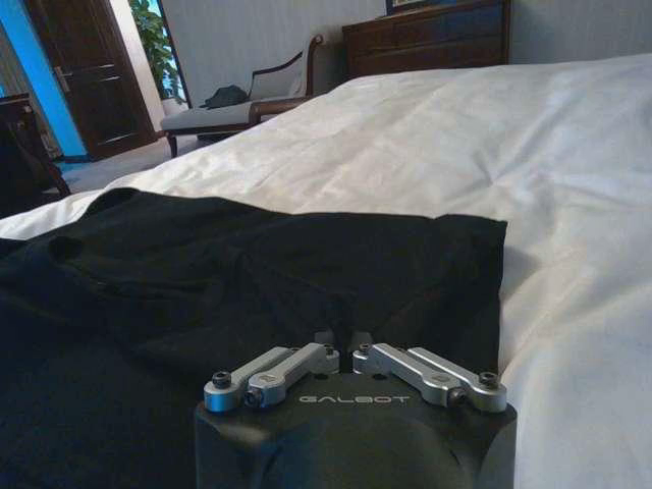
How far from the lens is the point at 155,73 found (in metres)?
5.028

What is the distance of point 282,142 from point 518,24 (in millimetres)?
2903

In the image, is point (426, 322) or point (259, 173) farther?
point (259, 173)

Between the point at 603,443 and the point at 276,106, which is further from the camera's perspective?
the point at 276,106

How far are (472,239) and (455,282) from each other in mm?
52

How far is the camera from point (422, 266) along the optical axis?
1.007 ft

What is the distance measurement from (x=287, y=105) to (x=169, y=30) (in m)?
3.131

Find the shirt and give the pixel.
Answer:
(254, 275)

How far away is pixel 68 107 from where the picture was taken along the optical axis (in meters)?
4.131

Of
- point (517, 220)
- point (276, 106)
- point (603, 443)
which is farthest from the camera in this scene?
point (276, 106)

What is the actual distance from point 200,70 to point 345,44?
6.257ft

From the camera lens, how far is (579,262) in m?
0.311

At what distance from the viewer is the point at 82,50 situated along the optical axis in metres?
4.149

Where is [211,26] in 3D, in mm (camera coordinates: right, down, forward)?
(-1076, -2174, 3886)

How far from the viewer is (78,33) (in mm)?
4106

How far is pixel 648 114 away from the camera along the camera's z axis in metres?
0.563

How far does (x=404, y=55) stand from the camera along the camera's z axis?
2.862 m

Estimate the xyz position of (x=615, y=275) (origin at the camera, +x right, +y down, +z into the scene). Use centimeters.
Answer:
(21.8, 2.0, 29.2)
